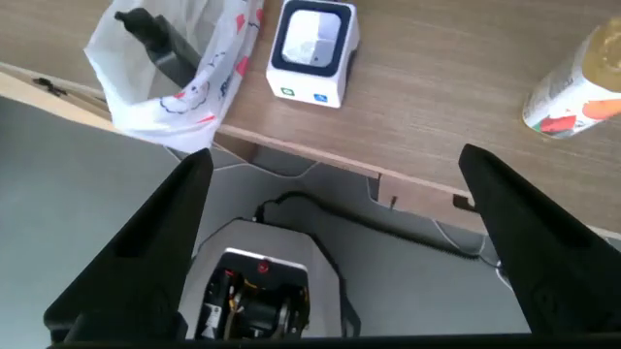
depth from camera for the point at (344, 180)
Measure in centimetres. 115.7 cm
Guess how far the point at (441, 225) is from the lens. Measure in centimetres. 105.8 cm
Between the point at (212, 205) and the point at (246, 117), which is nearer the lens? the point at (246, 117)
